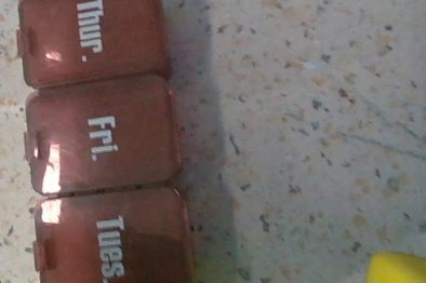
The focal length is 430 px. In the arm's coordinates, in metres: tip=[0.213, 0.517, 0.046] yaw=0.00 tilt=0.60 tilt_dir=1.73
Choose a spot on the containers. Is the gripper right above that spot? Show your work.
Containers: pixel (102, 140)
Going straight down, the gripper lands at: (186, 261)
Gap right in the picture ≈ -0.021 m
Gap up in the picture ≈ 0.030 m
Picture right, in the arm's axes = (cos(yaw), sin(yaw)) = (cos(0.00), sin(0.00)) = (1.000, 0.000)
Picture up, in the arm's axes = (-sin(yaw), cos(yaw)) = (0.000, 1.000)
Move = gap right × picture right + gap up × picture up = -0.021 × (1.000, 0.000) + 0.030 × (0.000, 1.000) = (-0.021, 0.030) m
Goal = tip + move = (0.213, 0.517) + (-0.021, 0.030) = (0.192, 0.547) m
Length of the move = √((-0.021)² + 0.030²) = 0.037 m
Lined up (within 0.02 m)? 0.037 ≥ 0.02, so no
